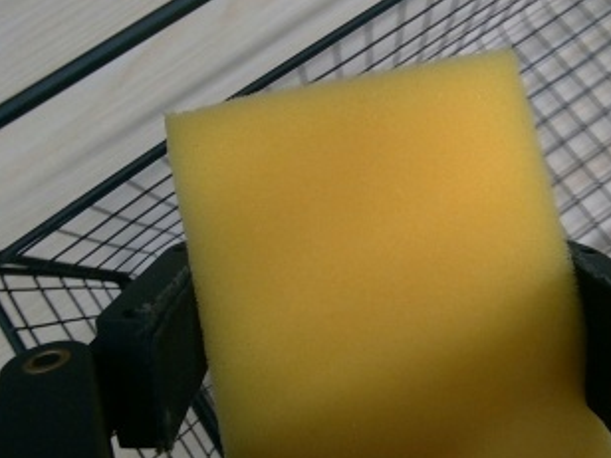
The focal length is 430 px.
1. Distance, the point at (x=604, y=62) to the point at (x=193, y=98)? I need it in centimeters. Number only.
20
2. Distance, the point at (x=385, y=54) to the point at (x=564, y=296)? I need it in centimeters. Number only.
16
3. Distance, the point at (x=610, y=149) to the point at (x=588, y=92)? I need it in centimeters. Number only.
3
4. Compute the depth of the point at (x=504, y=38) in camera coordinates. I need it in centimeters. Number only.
20
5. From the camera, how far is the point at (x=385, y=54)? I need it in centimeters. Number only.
21
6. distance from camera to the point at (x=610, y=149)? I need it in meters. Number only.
0.19
